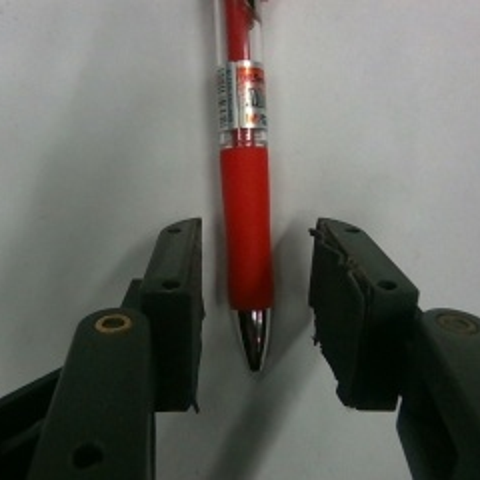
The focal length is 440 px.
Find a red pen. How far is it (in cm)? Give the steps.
Location: (243, 117)
Edge pixels: (223, 186), (267, 184)
Size in pixels = √((267 - 223)² + (186 - 184)²) = 44 px
Physical size ≈ 1.0 cm
Depth = focal length · physical size / size in pixels = 440 · 1.0 / 44 = 10.0 cm
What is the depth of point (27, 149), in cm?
11.3
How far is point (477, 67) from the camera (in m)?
0.109
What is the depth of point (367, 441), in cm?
11.8
